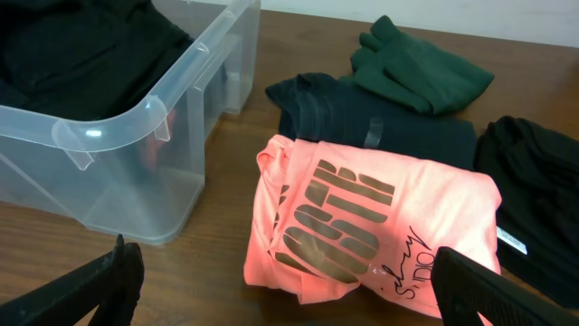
(1) Point 157,93 — depth? Reply in plain English.
Solution: That's 15.3 centimeters.
(2) Distance of the pink shirt seen at 371,225 relative to point 138,310? Reply in plain English.
Solution: I'd say 16.9 centimeters.
